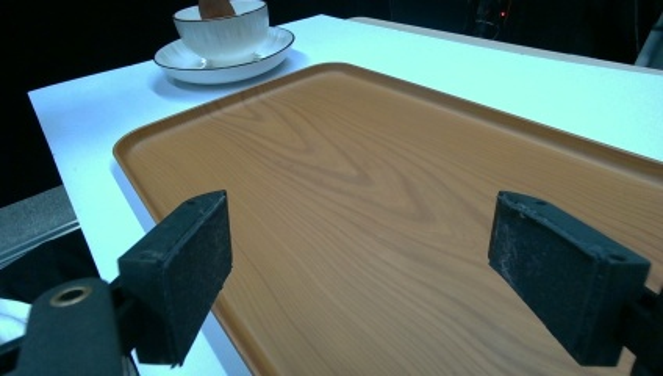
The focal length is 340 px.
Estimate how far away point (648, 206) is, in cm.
20.3
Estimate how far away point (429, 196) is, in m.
0.222
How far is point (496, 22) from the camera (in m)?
1.798
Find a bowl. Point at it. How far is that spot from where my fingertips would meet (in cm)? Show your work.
Where the fingertips would meet: at (357, 207), depth ~ 11.2 cm
Bowl: at (224, 39), depth ~ 39.1 cm
Forward = object depth - fingertip depth = 39.1 - 11.2 = 27.9 cm
Right of the fingertips ~ -13.2 cm
Down from the fingertips ~ -17.7 cm
Total distance = sqrt(forward**2 + right**2 + down**2) = sqrt(27.9**2 + (-13.2)**2 + (-17.7)**2) = 35.6 cm
